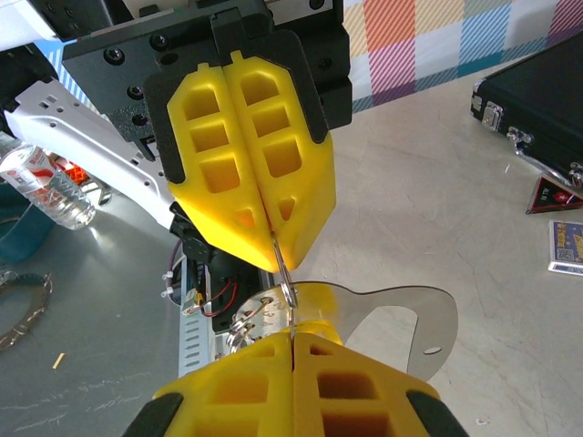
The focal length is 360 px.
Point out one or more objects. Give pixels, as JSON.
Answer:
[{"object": "keyring", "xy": [289, 294]}]

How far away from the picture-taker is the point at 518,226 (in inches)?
17.01

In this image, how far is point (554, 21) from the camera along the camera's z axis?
0.67 metres

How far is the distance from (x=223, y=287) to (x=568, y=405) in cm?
37.4

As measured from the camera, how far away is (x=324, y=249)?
48.7 cm

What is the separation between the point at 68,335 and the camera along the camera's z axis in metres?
0.51

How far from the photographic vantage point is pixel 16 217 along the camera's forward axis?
0.74 m

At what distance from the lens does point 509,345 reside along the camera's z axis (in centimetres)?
35.4

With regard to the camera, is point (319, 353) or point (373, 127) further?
point (373, 127)

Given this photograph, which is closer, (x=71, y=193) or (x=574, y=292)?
(x=574, y=292)

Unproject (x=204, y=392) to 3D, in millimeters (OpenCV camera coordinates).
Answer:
(-15, 31, 65)

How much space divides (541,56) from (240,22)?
58.7cm

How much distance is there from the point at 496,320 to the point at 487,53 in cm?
56.3

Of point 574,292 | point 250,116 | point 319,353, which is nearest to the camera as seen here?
point 319,353

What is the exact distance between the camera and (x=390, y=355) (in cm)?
37.8

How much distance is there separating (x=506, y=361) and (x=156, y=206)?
39.2cm

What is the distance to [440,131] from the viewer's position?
22.57 inches

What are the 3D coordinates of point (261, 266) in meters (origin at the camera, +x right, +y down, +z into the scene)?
(-0.008, 0.014, 0.108)
